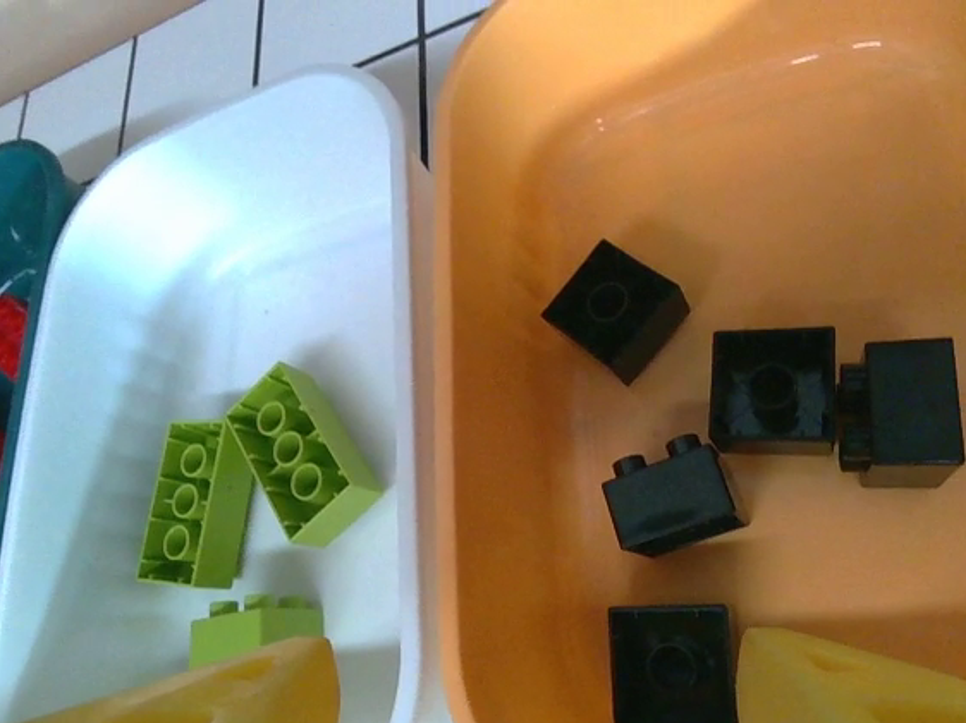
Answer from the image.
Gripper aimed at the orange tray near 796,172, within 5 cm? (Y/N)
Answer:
N
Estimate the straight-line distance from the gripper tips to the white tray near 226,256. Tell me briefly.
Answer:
Roughly 27.7 cm.
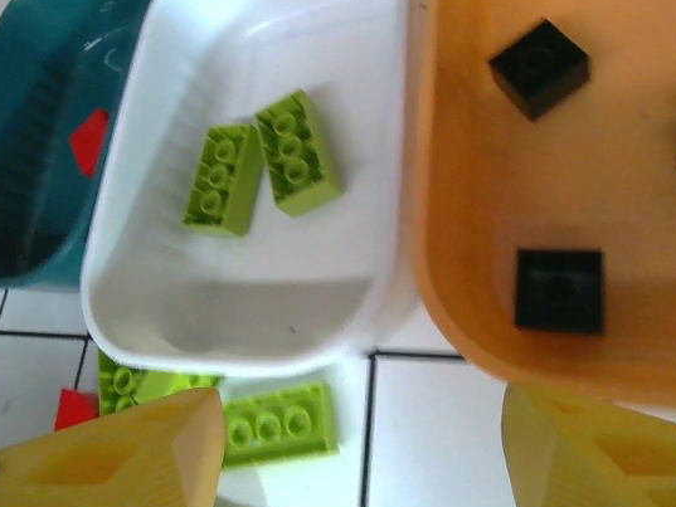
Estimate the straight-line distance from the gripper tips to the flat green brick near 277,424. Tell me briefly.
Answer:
Roughly 15.3 cm.
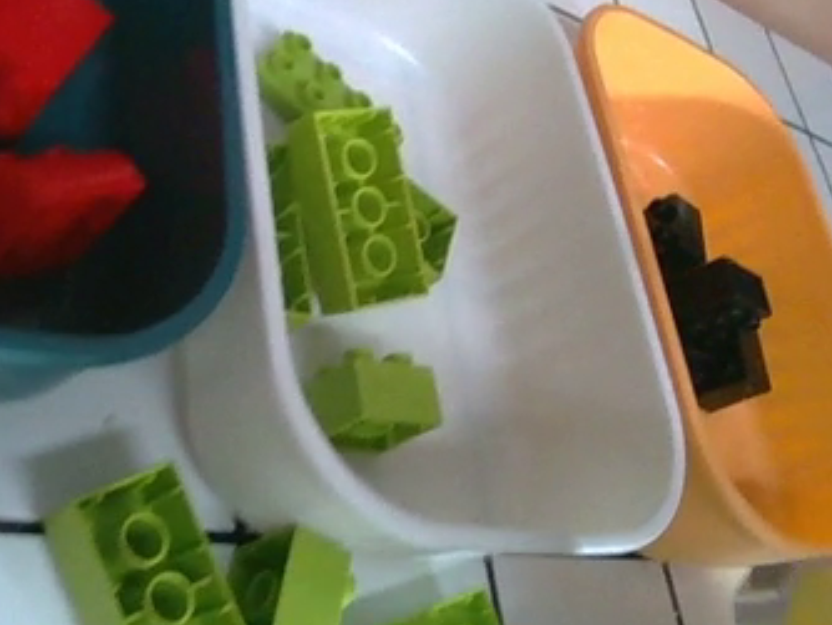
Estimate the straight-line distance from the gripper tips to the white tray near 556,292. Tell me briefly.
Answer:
Roughly 29.2 cm.
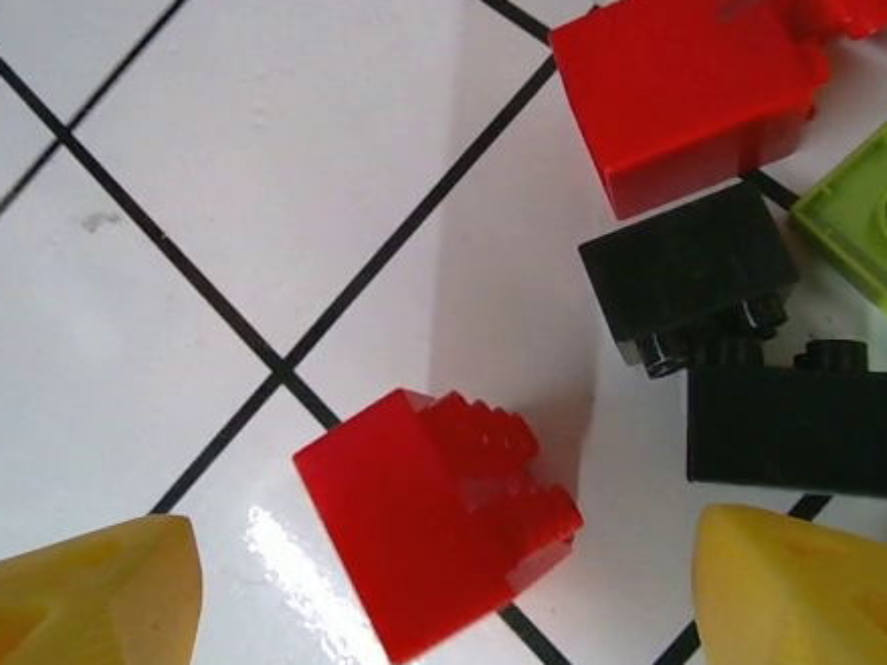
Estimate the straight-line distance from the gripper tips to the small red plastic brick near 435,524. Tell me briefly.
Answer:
Roughly 1.3 cm.
